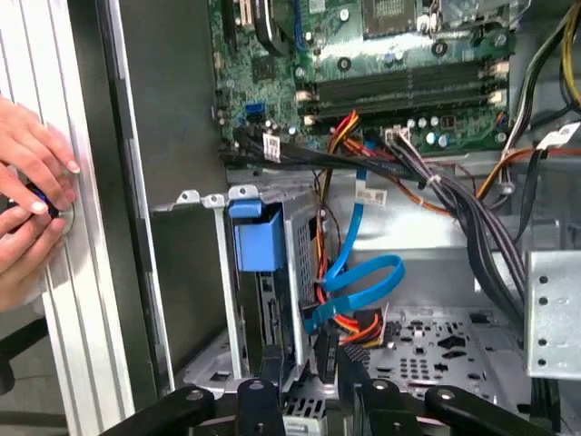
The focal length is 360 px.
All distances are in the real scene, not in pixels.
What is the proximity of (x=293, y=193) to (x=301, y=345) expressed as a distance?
96 millimetres

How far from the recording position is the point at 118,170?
0.196 m

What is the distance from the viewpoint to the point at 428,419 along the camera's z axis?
10.8cm

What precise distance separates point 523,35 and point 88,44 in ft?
0.988

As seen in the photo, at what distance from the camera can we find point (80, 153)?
414mm

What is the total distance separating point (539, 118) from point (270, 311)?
25.2 centimetres

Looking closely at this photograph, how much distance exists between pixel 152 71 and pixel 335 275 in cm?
19.1

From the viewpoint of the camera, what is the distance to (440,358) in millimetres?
264

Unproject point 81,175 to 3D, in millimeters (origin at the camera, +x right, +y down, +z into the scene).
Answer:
(-242, -54, 418)

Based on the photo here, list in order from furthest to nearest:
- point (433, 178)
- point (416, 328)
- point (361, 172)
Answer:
1. point (416, 328)
2. point (361, 172)
3. point (433, 178)

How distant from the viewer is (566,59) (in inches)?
9.52

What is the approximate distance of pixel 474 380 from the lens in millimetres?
233

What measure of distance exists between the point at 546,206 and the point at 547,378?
0.099 m

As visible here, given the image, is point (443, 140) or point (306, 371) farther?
point (443, 140)

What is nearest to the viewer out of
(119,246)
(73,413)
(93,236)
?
(119,246)

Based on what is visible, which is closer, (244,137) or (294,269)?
(294,269)

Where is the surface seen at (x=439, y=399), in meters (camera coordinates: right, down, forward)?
(0.045, 0.053, 0.107)

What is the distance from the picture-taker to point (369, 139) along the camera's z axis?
0.281 meters

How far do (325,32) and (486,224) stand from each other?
7.98 inches

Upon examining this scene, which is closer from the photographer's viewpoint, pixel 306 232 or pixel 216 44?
pixel 306 232

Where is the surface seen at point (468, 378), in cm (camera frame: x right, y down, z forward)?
(11.9, 10.3, 23.5)

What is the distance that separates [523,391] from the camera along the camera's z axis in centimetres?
21.2

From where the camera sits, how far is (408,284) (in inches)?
13.24
